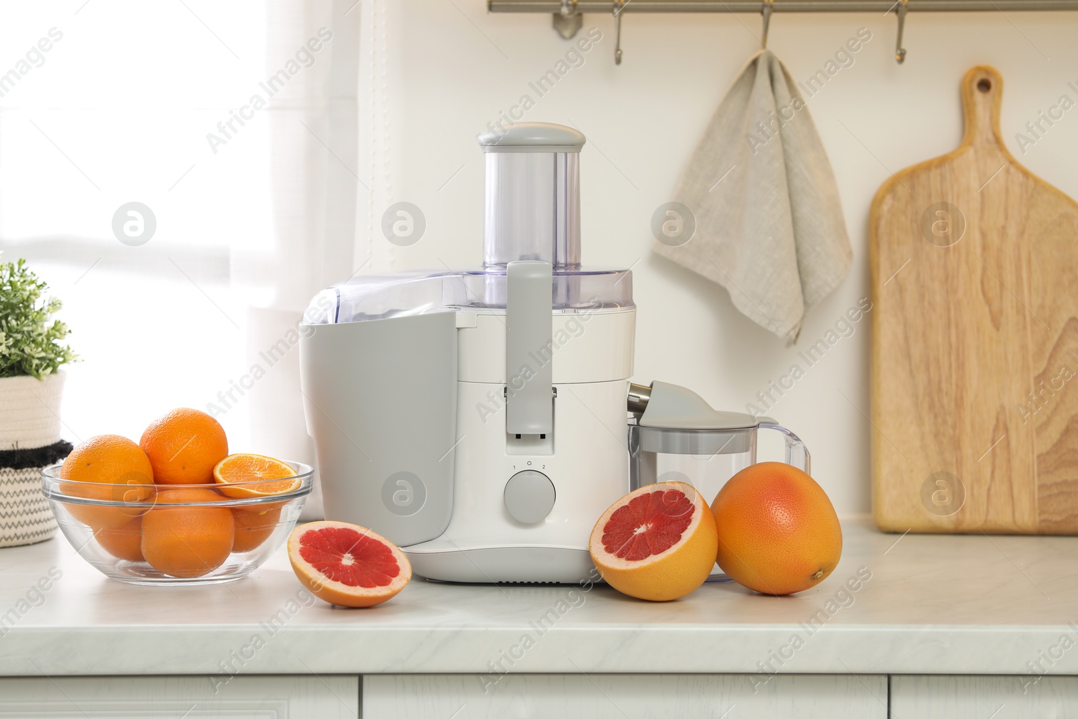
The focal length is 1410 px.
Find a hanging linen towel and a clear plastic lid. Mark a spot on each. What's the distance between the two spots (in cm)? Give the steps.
Hanging linen towel: pixel (763, 203), depth ≈ 138.6 cm
Clear plastic lid: pixel (506, 239), depth ≈ 125.2 cm
Difference in the image plane ≈ 25.4 cm
Depth difference = 138.6 - 125.2 = 13.4 cm
Straight-line distance = √(difference in the image plane² + depth difference²) = √(25.4² + 13.4²) = 28.7 cm
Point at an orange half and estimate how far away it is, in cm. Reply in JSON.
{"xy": [255, 472], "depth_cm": 120.2}
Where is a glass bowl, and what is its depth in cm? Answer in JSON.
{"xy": [175, 526], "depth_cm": 115.3}
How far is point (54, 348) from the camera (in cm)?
135.6
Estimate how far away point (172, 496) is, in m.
1.163
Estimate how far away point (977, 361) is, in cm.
141.9
